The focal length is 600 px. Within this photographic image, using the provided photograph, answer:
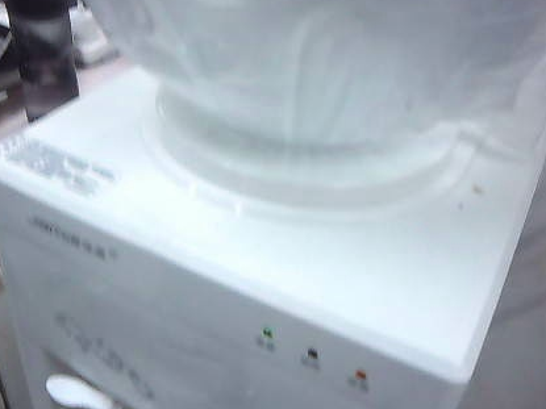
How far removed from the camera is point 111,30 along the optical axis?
31.9cm

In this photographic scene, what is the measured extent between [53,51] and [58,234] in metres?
0.455

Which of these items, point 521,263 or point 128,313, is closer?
point 128,313

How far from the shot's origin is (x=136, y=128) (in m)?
0.387

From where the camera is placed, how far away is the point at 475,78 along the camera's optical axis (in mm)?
286

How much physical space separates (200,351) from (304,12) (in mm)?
186

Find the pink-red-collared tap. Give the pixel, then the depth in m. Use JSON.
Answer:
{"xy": [92, 408], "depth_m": 0.410}

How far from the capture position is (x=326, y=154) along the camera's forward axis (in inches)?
13.42

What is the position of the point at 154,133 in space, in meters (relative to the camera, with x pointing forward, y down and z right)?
(0.383, -0.046, -0.076)

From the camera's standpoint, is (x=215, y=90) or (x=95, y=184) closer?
(x=215, y=90)

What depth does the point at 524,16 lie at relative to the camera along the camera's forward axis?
0.891ft

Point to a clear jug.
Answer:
(325,25)

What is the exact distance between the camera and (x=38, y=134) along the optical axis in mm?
372

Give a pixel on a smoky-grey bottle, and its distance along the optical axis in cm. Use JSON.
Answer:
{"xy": [46, 30], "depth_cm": 69.7}

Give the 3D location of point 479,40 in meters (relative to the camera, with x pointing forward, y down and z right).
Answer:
(0.268, -0.070, 0.088)

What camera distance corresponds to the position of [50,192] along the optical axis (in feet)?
1.081

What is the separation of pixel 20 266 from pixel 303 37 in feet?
0.798

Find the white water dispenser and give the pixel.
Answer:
[325,287]

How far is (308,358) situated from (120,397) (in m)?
0.169

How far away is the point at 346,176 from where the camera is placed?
33.3cm

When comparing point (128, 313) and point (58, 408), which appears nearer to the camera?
point (128, 313)
